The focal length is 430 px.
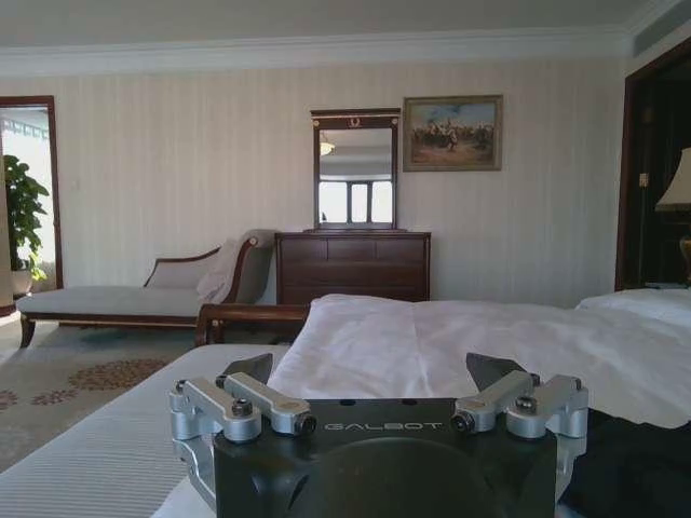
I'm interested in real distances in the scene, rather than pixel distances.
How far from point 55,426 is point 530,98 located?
12.318 ft

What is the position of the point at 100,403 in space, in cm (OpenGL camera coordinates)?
(-123.4, -69.2, -211.9)

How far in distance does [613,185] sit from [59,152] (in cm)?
467.3

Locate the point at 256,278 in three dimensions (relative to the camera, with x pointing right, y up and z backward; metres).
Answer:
(-0.677, -0.102, -3.184)

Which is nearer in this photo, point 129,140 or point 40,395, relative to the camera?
point 40,395

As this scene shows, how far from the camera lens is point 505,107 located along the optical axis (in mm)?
3402

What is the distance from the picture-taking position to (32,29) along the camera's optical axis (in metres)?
3.27

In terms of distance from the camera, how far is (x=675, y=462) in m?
0.36

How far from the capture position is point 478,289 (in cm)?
352.8

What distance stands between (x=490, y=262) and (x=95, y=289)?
10.634 ft

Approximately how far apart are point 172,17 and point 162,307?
6.954 ft

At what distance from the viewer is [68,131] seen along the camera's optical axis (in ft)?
12.05

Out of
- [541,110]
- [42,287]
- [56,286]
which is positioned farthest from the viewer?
[42,287]

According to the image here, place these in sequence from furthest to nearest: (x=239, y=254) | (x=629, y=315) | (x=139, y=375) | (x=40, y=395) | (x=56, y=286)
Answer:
(x=56, y=286) → (x=239, y=254) → (x=139, y=375) → (x=40, y=395) → (x=629, y=315)

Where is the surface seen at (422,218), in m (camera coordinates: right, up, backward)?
(0.625, 0.387, -3.519)

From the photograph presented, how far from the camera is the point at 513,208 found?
3458 mm

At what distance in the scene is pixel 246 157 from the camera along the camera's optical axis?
3582 mm

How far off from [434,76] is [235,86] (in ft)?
5.39

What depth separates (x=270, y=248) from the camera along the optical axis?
3.22 metres

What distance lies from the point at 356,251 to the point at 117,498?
8.224 ft

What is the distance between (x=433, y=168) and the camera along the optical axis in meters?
3.47

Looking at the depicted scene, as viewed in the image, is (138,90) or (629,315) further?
(138,90)

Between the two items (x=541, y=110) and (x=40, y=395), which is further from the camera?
(x=541, y=110)
